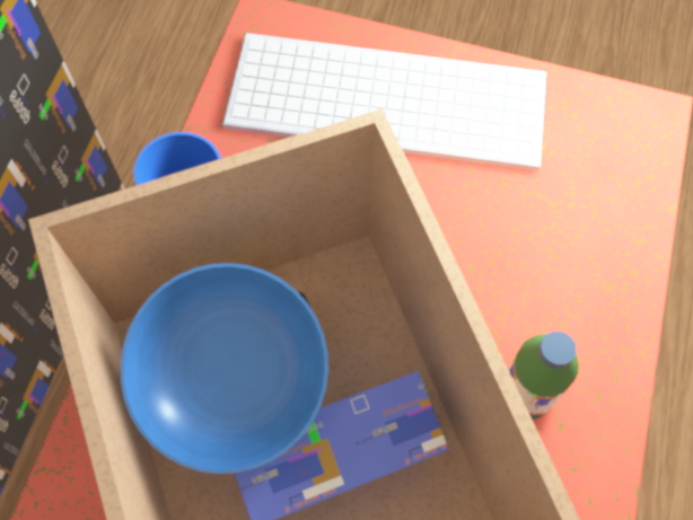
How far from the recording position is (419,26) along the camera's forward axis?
1.98 metres

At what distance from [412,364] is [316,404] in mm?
177

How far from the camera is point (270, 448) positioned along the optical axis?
71.6 centimetres

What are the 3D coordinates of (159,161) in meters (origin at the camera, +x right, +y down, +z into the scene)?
(-0.188, -0.099, 0.864)

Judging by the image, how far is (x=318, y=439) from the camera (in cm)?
74.3

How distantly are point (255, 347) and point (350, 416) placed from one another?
10.3 cm

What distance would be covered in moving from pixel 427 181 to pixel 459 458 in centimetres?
30.8

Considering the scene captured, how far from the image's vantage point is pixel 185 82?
190.6 centimetres

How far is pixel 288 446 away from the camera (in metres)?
0.70

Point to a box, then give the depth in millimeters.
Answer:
[347, 449], 743 millimeters

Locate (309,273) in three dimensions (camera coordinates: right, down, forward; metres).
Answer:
(-0.038, 0.014, 0.896)

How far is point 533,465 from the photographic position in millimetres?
606

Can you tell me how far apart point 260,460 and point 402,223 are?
0.766 ft

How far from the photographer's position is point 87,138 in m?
1.50

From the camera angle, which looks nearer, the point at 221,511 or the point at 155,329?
the point at 155,329

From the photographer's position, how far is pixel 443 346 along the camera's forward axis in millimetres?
753
